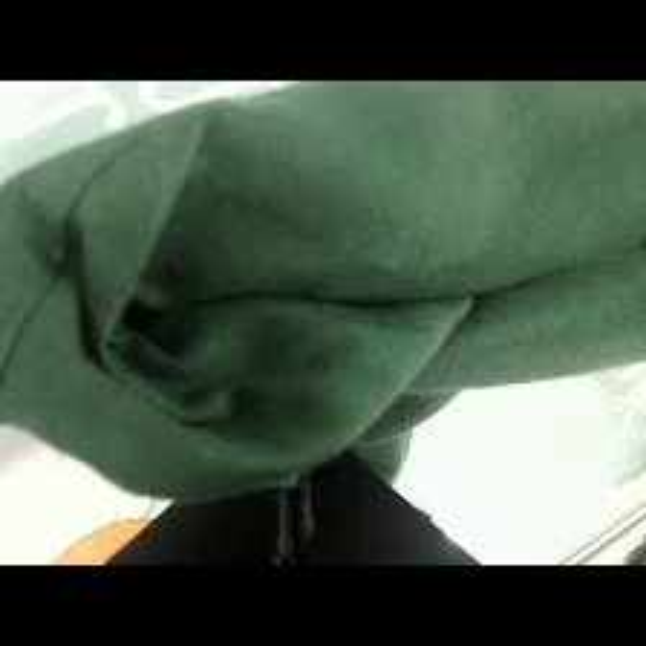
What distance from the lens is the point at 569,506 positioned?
0.339 metres

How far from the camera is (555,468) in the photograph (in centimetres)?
30.5

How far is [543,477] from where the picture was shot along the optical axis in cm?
30.2

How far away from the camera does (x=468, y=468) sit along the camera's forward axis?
0.257 meters

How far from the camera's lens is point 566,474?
316 millimetres

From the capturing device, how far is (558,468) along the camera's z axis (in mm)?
306
